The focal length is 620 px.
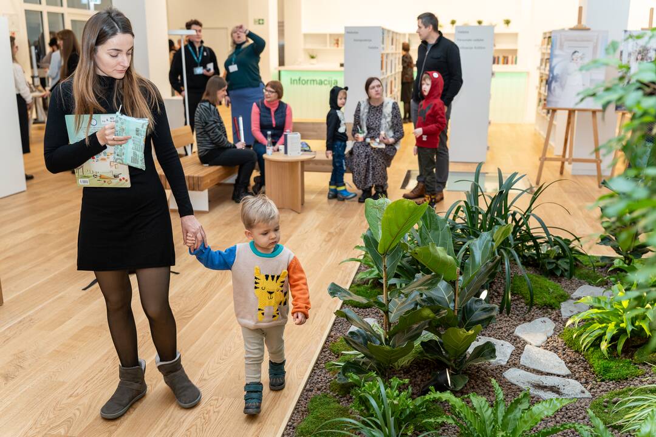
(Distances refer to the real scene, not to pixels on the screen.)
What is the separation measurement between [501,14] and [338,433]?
13.5 meters

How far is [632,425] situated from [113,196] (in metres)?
2.11

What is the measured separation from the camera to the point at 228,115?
14094mm

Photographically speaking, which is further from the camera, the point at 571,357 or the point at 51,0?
the point at 51,0

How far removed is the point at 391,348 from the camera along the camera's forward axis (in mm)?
2539

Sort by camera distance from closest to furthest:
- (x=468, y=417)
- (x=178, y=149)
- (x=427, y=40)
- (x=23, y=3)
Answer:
(x=468, y=417) < (x=427, y=40) < (x=178, y=149) < (x=23, y=3)

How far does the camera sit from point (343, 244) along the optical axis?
497cm

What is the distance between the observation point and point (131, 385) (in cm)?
268

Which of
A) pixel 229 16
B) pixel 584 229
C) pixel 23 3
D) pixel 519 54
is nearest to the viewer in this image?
pixel 584 229

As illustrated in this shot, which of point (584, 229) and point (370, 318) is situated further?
point (584, 229)

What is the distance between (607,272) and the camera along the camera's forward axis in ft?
13.3

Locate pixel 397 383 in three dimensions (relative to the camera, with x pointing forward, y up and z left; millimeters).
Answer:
(2449, -650, -273)

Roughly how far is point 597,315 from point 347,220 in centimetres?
290

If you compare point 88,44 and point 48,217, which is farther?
point 48,217

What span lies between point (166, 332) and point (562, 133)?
7387 millimetres

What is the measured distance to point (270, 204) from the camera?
97.5 inches

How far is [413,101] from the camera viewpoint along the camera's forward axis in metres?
6.70

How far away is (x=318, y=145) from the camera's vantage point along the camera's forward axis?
9.93 metres

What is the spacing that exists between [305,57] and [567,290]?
12576 mm

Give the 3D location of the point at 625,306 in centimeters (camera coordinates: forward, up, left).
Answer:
(301, -43, -144)

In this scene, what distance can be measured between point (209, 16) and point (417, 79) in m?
11.3

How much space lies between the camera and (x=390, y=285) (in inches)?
141

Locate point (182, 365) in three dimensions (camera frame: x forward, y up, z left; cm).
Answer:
(306, -72, 71)
